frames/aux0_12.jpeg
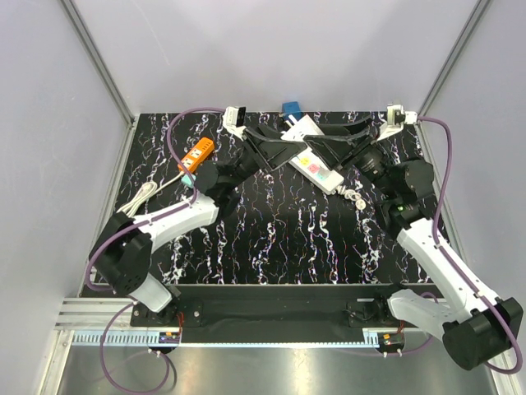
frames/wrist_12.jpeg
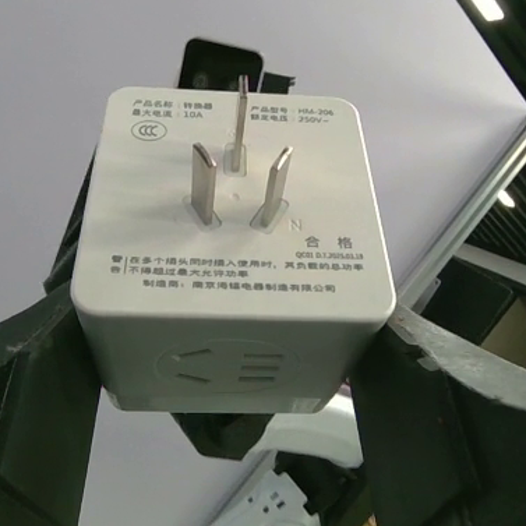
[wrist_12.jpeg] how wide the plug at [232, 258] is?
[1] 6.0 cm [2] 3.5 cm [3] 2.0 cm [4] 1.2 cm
1
